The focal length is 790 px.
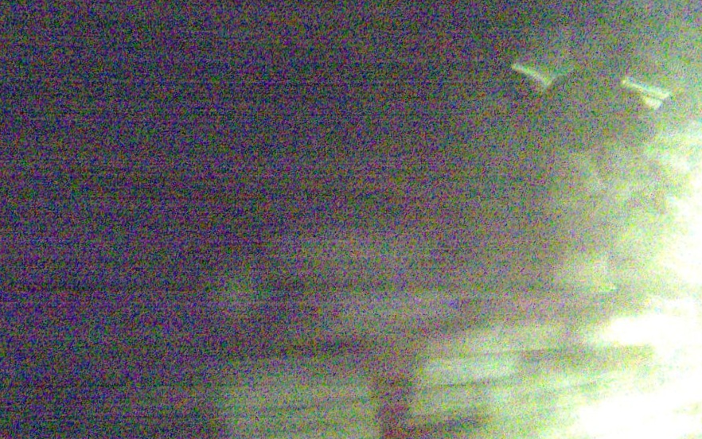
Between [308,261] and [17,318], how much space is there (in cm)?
155

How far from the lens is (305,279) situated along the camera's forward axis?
3.96 metres

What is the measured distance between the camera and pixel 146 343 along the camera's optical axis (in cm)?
334

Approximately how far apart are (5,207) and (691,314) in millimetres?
5930

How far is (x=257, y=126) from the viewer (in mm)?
4062

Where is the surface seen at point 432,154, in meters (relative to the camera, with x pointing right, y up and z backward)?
(0.50, 0.38, -4.99)

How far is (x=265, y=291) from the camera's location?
12.7ft

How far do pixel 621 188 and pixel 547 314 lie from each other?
1.89 m

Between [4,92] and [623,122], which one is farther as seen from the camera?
[623,122]

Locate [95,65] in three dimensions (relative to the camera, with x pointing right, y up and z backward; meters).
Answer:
(-1.12, 0.65, -3.45)

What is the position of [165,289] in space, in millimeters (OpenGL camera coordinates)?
(-824, -294, -3432)

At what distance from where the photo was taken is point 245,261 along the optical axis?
3.91m

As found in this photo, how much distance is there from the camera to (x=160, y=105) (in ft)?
12.0

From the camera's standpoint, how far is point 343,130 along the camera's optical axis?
180 inches

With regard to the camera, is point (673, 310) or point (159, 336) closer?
point (159, 336)

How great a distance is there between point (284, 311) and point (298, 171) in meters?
0.76

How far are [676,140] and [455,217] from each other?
378 centimetres

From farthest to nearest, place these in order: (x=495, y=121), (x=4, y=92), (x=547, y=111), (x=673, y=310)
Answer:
(x=673, y=310)
(x=547, y=111)
(x=495, y=121)
(x=4, y=92)

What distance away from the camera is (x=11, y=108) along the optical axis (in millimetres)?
3104

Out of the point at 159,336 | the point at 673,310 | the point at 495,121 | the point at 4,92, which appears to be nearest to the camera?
the point at 4,92

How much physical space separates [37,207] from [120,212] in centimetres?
38

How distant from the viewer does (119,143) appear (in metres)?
3.45
